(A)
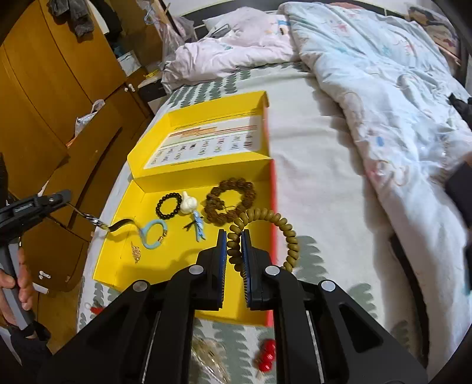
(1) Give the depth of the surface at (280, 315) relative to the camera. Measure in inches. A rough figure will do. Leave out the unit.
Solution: 2
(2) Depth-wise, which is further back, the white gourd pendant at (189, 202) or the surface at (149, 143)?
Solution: surface at (149, 143)
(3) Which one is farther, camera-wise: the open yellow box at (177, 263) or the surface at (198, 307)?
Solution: open yellow box at (177, 263)
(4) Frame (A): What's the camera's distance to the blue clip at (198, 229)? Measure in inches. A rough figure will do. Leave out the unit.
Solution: 12
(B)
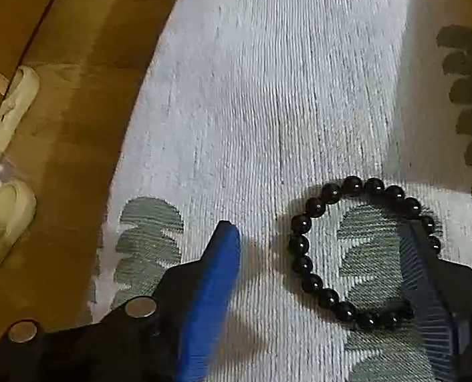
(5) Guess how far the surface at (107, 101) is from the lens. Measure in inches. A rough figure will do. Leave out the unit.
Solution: 31
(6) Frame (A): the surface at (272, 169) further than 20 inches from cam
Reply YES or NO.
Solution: NO
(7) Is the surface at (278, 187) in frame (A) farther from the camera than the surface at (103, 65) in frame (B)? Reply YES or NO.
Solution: NO
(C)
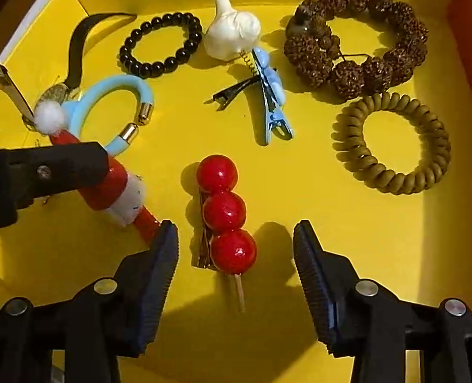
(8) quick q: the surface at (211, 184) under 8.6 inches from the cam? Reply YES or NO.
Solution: YES
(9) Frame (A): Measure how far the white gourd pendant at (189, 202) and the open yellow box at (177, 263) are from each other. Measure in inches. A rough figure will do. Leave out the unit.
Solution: 4
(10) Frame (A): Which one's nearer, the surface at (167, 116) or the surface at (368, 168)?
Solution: surface at (368, 168)
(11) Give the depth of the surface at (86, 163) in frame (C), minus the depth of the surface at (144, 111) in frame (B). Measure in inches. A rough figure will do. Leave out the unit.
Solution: -5
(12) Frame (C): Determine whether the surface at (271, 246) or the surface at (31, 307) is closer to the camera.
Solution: surface at (31, 307)
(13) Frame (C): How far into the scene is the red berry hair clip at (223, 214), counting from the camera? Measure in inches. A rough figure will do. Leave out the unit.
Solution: 5
